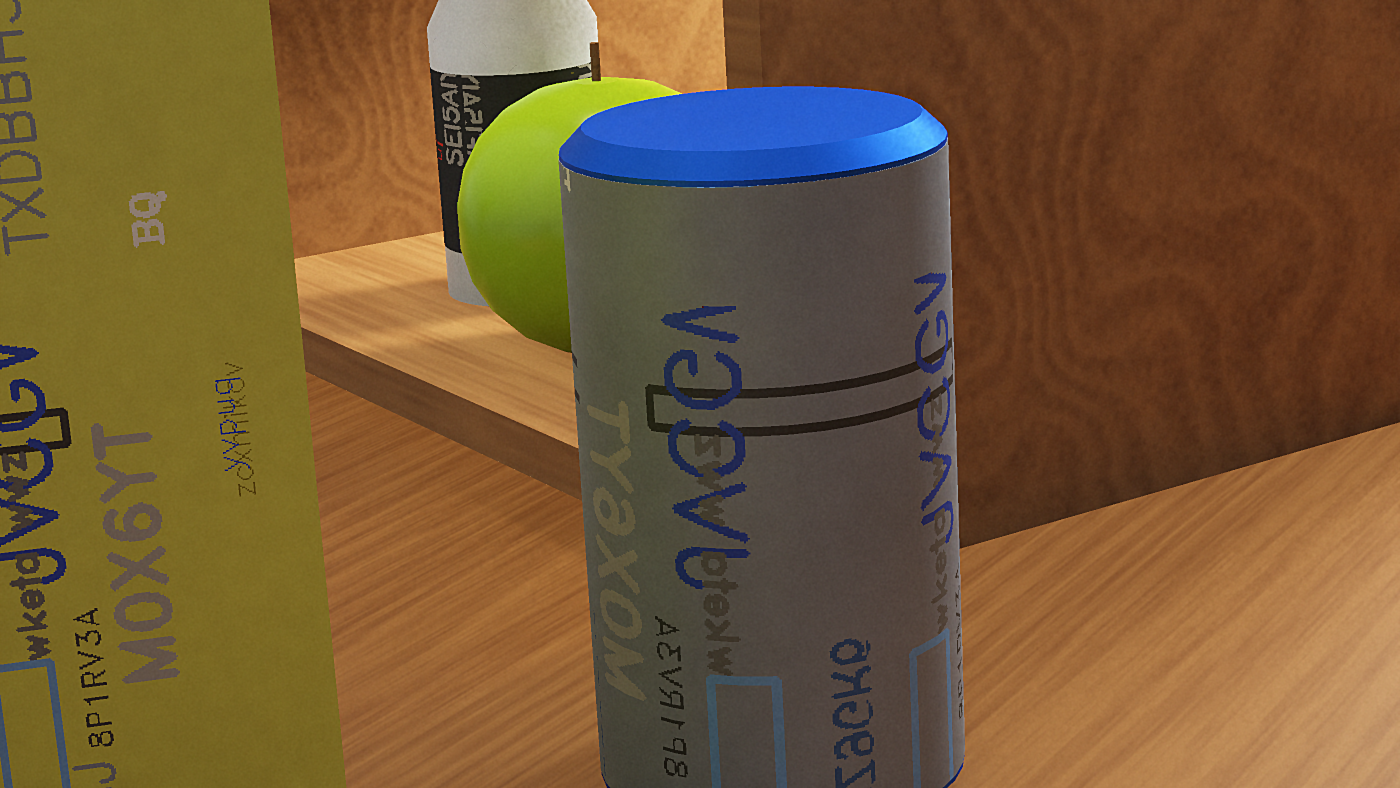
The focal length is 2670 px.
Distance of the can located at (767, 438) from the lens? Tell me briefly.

Roughly 434mm.

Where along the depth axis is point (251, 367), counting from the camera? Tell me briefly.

383mm from the camera.

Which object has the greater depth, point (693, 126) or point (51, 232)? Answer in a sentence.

Point (693, 126) is the more distant one.

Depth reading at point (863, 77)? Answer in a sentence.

The depth is 558mm.

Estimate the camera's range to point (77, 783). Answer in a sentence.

The camera is 393mm from point (77, 783).

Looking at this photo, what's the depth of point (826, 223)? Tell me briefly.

Estimated at 426mm.

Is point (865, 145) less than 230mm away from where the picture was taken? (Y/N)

N

